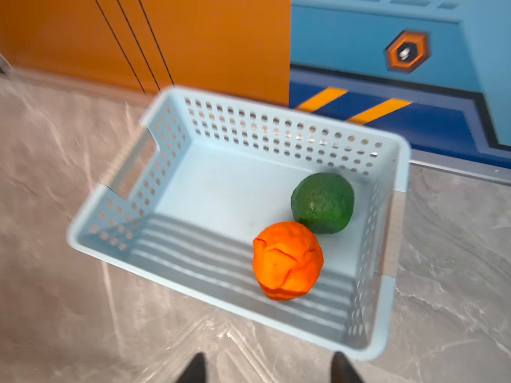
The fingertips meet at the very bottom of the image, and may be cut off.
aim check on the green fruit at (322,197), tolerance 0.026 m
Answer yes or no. No.
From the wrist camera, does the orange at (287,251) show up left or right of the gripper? The orange at (287,251)? right.
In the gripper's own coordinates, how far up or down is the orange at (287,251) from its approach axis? The gripper should go 3.9 cm down.
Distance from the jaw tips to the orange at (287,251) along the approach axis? Still 13.7 cm.
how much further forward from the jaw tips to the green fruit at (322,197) Estimated 19.0 cm.
